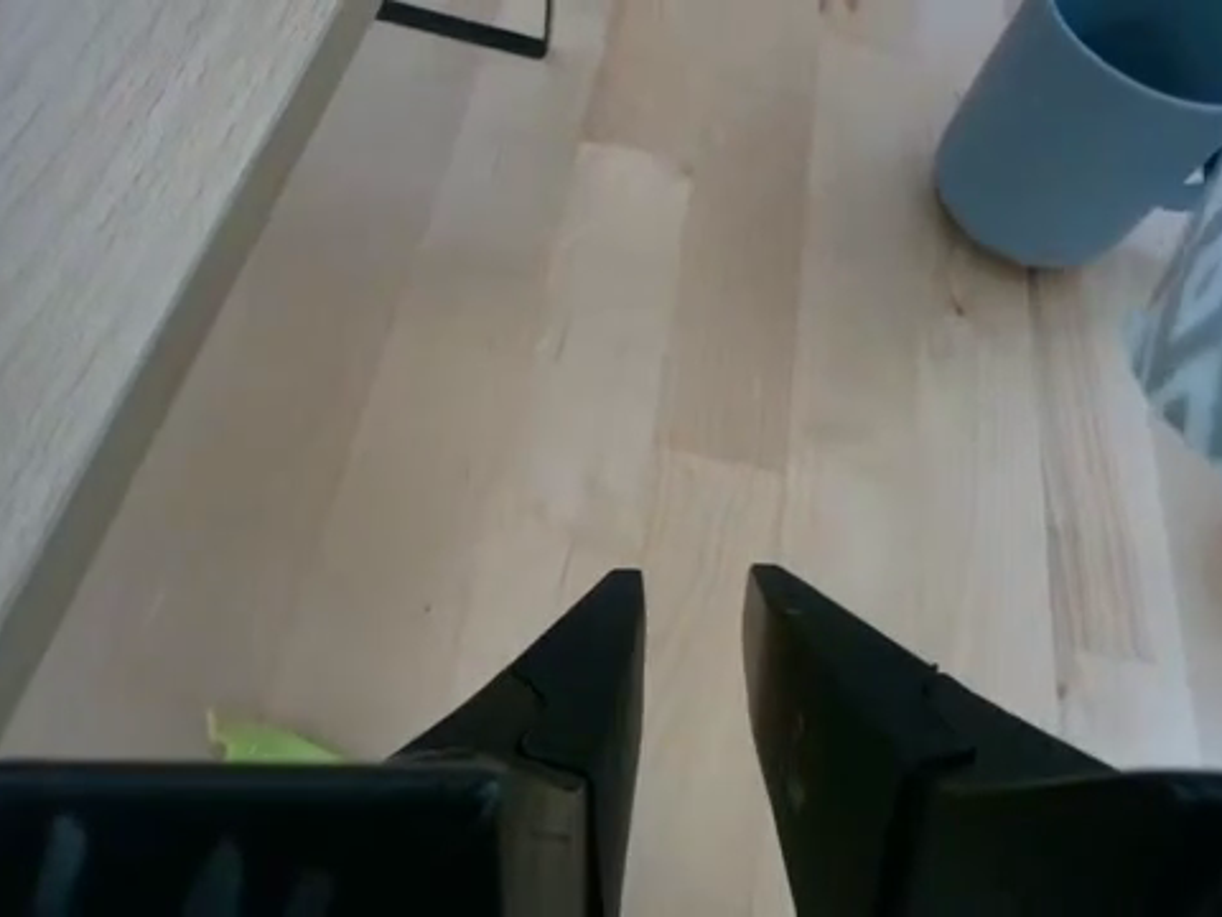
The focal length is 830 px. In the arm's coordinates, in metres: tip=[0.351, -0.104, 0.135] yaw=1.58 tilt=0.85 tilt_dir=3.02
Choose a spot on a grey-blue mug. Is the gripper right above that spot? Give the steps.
Grey-blue mug: at (1103, 105)
Spot straight below the gripper: (582, 766)
Error right in the picture ≈ 0.153 m
Error up in the picture ≈ 0.191 m
Picture right, in the arm's axes = (cos(yaw), sin(yaw)) = (cos(1.58), sin(1.58)) = (-0.009, 1.000)
Picture up, in the arm's axes = (-sin(yaw), cos(yaw)) = (-1.000, -0.009)
Move = error right · picture right + error up · picture up = 0.153 · (-0.009, 1.000) + 0.191 · (-1.000, -0.009) = (-0.192, 0.151) m
Goal = tip + move = (0.351, -0.104) + (-0.192, 0.151) = (0.159, 0.047) m
Distance to move = √((-0.192)² + 0.151²) = 0.244 m
Lined up (within 0.02 m)? 0.244 ≥ 0.02, so no
